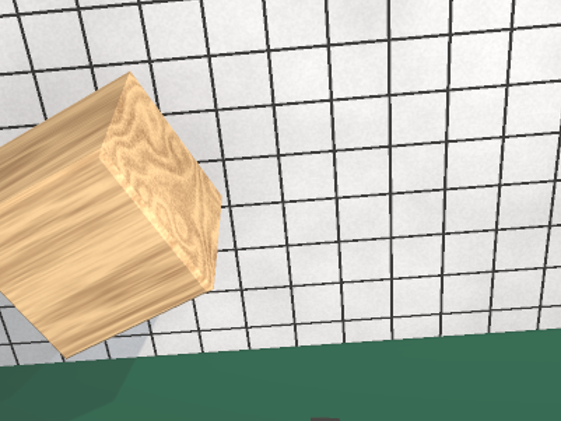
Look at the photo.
<question>The point at (209, 295): less than 6 inches from camera?</question>
<answer>No</answer>
<question>quick q: the point at (439, 59) farther from cam than the cube at pixel (94, 220)?</question>
<answer>Yes</answer>
<question>Which sits in front relative to the camera, the point at (178, 206) or the point at (505, 336)?</question>
<answer>The point at (178, 206)</answer>
<question>How far from the camera would you say the point at (417, 32) is? Roughly is fine.</question>
<answer>Approximately 7 inches</answer>
<question>Using depth, how far is the point at (439, 59) from the cube at pixel (94, 220)? Roughly is fine.</question>
<answer>Approximately 3 inches</answer>
<question>Say how far the point at (505, 336) is from the point at (417, 32). Roughly is fine.</question>
<answer>Approximately 4 inches</answer>
